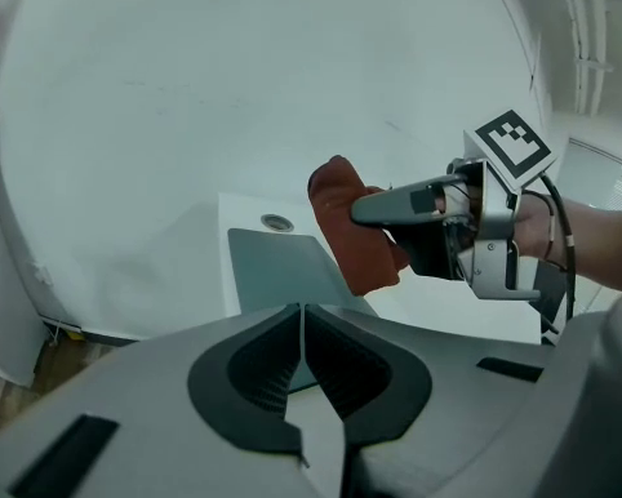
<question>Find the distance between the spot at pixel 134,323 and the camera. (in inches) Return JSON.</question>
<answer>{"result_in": 22.2}</answer>
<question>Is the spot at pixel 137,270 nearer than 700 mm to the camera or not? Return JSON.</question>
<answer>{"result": true}</answer>
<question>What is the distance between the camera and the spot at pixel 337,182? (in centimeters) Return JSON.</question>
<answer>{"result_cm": 19.9}</answer>
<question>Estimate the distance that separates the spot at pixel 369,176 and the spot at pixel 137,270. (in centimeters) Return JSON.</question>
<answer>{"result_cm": 75.8}</answer>
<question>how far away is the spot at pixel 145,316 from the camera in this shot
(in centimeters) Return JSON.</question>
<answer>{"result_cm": 56.2}</answer>
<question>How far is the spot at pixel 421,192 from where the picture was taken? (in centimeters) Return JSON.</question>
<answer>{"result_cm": 14.5}</answer>
